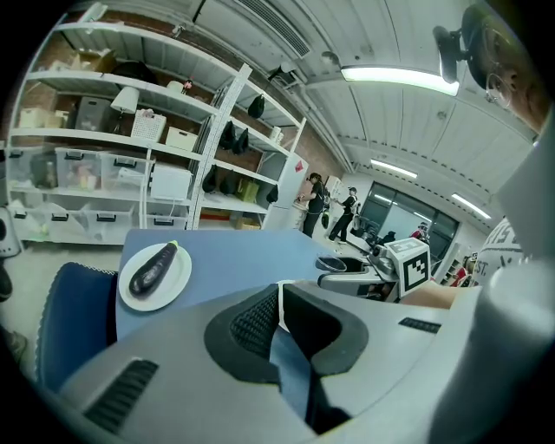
Quick one: depth of point (375, 179)? Approx. 398.3 cm
What's the depth to point (220, 232)? Approx. 42.5 cm
Work out how far point (385, 264) is from the camera's viewpoint. Approx. 16.9 cm
what is the distance from camera to point (305, 179) minus the distance to point (204, 166) Approx. 210.0 cm
Which object, point (362, 213) or point (280, 330), has more distance to the camera? Point (362, 213)
